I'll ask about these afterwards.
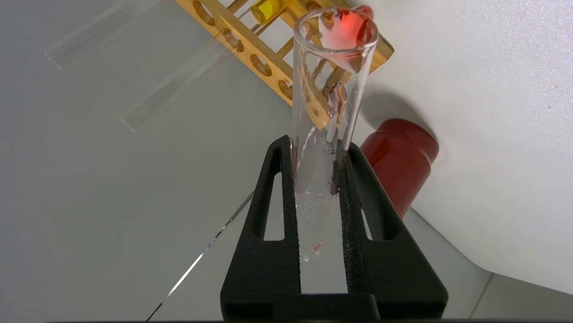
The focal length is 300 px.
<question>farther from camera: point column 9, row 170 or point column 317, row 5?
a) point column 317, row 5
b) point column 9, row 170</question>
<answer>b</answer>
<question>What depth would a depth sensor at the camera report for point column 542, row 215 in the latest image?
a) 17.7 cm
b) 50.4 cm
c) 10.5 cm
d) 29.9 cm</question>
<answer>d</answer>
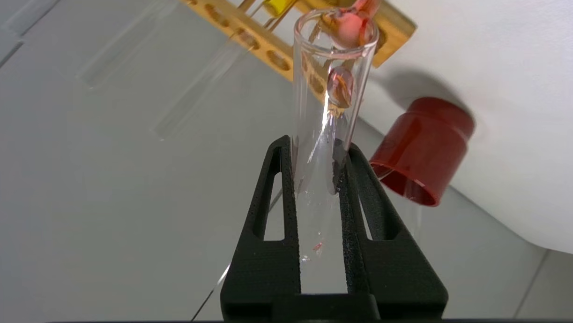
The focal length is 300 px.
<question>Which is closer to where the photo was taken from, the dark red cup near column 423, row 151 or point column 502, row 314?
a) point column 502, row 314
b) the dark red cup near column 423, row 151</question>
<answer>b</answer>
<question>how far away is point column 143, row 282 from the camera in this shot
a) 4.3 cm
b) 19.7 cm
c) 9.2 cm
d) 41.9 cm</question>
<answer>d</answer>
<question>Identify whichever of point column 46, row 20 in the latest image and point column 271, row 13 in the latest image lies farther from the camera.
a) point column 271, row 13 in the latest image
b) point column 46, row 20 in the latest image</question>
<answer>b</answer>
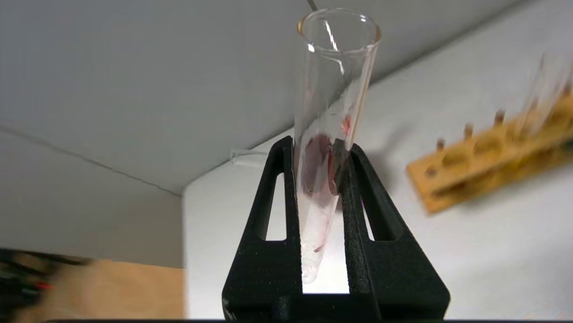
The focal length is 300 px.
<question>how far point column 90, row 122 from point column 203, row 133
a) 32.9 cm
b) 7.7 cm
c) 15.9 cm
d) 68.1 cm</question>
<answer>c</answer>
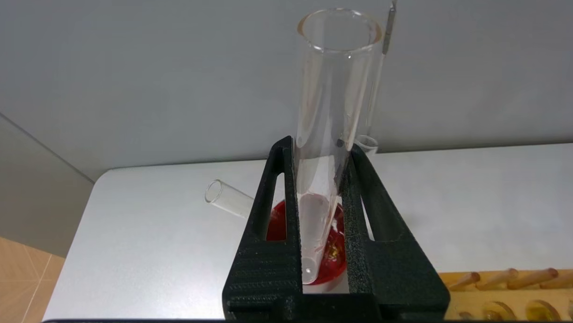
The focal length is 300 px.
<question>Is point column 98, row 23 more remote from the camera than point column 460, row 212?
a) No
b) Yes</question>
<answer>a</answer>
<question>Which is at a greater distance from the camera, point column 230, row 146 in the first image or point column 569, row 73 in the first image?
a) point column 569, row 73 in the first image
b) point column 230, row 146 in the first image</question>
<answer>b</answer>
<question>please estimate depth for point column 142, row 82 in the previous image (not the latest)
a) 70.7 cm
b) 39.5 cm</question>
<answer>b</answer>
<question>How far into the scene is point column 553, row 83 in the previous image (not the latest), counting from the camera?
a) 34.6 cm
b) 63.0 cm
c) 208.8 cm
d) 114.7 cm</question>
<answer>a</answer>
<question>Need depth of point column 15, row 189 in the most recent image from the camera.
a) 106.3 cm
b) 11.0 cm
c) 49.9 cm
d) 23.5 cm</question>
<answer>c</answer>
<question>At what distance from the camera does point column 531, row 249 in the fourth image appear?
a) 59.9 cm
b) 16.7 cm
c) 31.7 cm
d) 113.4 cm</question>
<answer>c</answer>
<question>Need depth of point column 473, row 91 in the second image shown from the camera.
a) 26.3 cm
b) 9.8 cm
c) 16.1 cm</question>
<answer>a</answer>
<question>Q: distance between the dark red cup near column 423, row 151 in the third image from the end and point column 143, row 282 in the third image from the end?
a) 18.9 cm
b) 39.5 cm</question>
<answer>b</answer>
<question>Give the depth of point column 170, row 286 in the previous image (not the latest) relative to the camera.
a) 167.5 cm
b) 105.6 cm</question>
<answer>a</answer>
